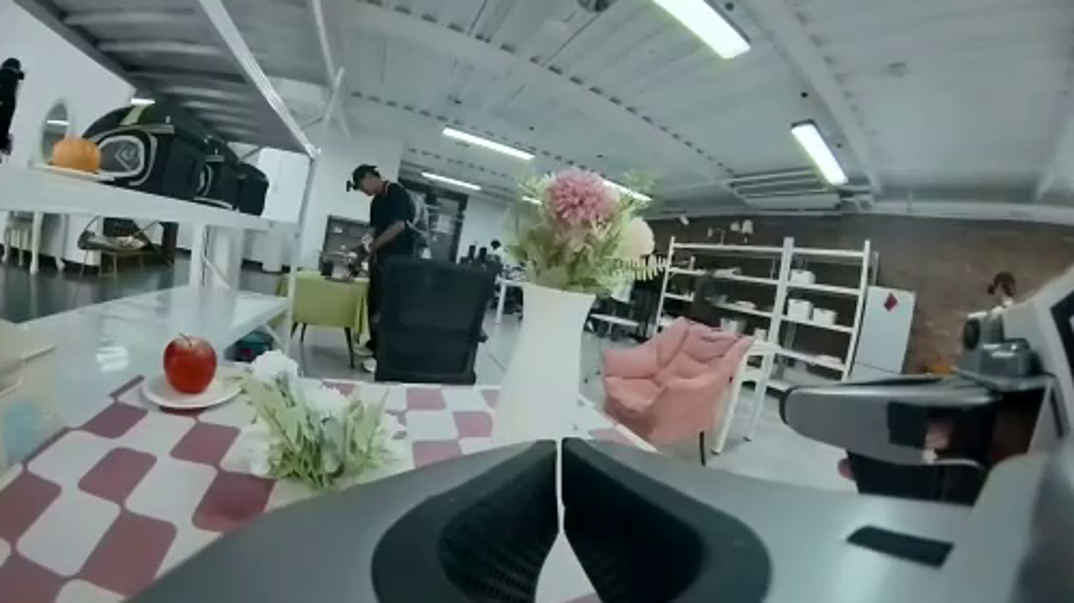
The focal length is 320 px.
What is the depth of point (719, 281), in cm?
459.4
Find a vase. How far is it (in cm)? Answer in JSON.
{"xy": [541, 395], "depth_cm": 31.7}
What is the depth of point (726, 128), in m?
3.008
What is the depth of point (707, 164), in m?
3.884
